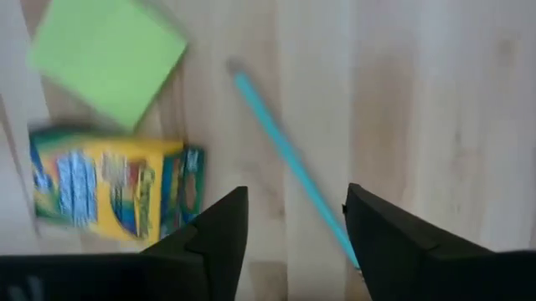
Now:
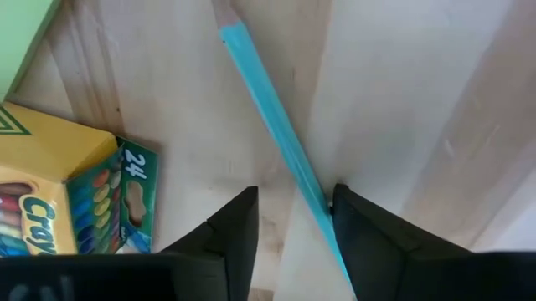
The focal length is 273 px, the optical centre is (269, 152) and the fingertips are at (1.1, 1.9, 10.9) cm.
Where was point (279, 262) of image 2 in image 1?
[285, 231]
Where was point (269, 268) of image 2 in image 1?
[277, 237]
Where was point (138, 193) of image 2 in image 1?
[193, 181]
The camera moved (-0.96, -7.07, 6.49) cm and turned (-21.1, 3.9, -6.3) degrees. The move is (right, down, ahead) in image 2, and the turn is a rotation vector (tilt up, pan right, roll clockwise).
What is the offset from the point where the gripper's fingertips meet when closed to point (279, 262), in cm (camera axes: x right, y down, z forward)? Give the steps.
In image 1: (285, 231)
Lens distortion: small
Corrected for the turn = (285, 231) rotated by (21.1, -3.9, 6.3) degrees = (263, 129)
Shift in y = 129 − 262 = -133 px
Pixels from centre = 129 − 152 = -23 px
Depth = (focal length × move down − pixels from centre × move ahead) / shift = (273 × (-7.07) − (-23) × 6.49) / (-133) = (-1930.11 − (-149.27)) / (-133) = -1780.84 / (-133) = 13.4 cm
Right of the camera = (x − centre x) × depth / focal length = (279 − 269) × 13.4 / 273 = 0.5 cm
Down from the camera = (y − centre y) × depth / focal length = (262 − 152) × 13.4 / 273 = 5.4 cm
Offset = (right, down, depth) − fingertips = (0.5, 5.4, 13.4) − (1.1, 1.9, 10.9) = (-0.6, 3.5, 2.5) cm
Would the fingertips close on that exact spot? no
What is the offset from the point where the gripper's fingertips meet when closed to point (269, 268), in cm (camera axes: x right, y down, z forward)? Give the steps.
In image 1: (277, 237)
Lens distortion: small
Corrected for the turn = (277, 237) rotated by (21.1, -3.9, 6.3) degrees = (255, 133)
Shift in y = 133 − 268 = -135 px
Pixels from centre = 133 − 152 = -19 px
Depth = (focal length × move down − pixels from centre × move ahead) / shift = (273 × (-7.07) − (-19) × 6.49) / (-135) = (-1930.11 − (-123.31)) / (-135) = -1806.8 / (-135) = 13.4 cm
Right of the camera = (x − centre x) × depth / focal length = (269 − 269) × 13.4 / 273 = 0.0 cm
Down from the camera = (y − centre y) × depth / focal length = (268 − 152) × 13.4 / 273 = 5.7 cm
Offset = (right, down, depth) − fingertips = (0.0, 5.7, 13.4) − (1.1, 1.9, 10.9) = (-1.1, 3.8, 2.5) cm
Would the fingertips close on that exact spot? no
